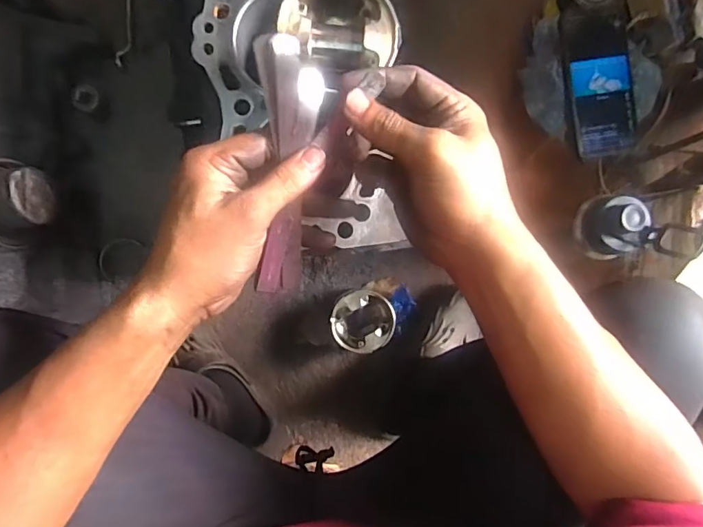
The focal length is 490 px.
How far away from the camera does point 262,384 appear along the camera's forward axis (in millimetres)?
760

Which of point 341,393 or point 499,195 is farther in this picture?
point 341,393

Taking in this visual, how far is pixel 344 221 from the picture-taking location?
0.458 m

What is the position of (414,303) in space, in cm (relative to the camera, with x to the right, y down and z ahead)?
(10.0, 6.5, 76.8)

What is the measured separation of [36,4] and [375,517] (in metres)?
0.775

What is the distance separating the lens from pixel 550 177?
0.789 metres

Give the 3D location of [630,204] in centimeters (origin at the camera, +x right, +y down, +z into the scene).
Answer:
(30.3, -6.1, 53.6)

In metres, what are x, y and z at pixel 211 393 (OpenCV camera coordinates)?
(-0.173, 0.163, 0.598)

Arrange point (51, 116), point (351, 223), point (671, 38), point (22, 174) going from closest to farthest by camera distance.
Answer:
point (351, 223), point (22, 174), point (671, 38), point (51, 116)

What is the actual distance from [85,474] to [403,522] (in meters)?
0.320

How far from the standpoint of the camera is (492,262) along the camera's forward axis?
299mm

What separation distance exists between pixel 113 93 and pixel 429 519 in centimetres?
71.8

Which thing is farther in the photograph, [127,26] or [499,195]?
[127,26]

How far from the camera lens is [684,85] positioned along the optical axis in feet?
2.470

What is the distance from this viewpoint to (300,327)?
766 mm

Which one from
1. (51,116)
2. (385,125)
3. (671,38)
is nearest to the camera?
(385,125)

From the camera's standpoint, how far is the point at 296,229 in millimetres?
334

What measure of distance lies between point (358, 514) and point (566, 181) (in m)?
0.584

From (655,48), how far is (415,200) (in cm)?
54.1

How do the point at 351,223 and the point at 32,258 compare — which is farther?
the point at 32,258

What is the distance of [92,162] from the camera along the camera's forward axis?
0.724 meters

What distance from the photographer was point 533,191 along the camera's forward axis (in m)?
0.804

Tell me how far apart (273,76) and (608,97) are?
18.95 inches
